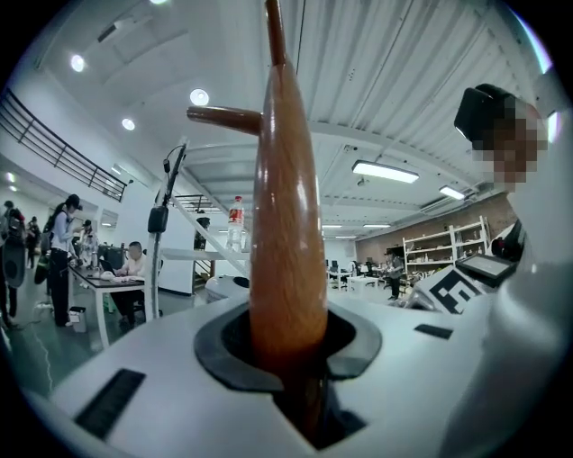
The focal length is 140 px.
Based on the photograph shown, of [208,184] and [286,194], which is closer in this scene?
[286,194]

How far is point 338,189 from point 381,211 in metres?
2.292

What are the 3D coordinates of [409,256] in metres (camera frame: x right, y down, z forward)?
(4.703, 1.083, 4.142)

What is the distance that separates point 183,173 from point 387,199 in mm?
4443

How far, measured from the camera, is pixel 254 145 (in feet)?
1.755

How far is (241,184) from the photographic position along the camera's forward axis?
30.69 inches

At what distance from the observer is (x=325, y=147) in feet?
5.643

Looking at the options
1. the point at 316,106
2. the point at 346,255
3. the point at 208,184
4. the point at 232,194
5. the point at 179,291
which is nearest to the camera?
the point at 208,184

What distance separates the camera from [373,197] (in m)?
3.286

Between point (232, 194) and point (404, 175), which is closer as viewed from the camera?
point (232, 194)

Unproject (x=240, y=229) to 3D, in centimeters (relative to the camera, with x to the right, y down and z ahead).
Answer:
(-18.3, 0.4, 51.9)

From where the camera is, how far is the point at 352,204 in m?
3.365

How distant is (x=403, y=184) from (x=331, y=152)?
214.4 centimetres

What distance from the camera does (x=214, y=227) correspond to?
13.542 ft

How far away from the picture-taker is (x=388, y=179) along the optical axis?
2.379m

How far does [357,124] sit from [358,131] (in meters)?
0.089

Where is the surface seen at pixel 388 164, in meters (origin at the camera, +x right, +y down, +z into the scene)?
(1.772, -1.116, 1.901)

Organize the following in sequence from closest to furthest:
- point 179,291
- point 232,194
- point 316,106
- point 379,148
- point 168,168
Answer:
point 168,168 → point 232,194 → point 316,106 → point 379,148 → point 179,291

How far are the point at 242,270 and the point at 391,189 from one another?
12.257 feet

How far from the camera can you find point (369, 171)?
5.380 feet

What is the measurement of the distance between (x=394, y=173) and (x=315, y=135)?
1311mm

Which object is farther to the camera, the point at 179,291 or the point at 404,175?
the point at 179,291

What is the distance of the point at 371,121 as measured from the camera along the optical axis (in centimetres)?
121.4
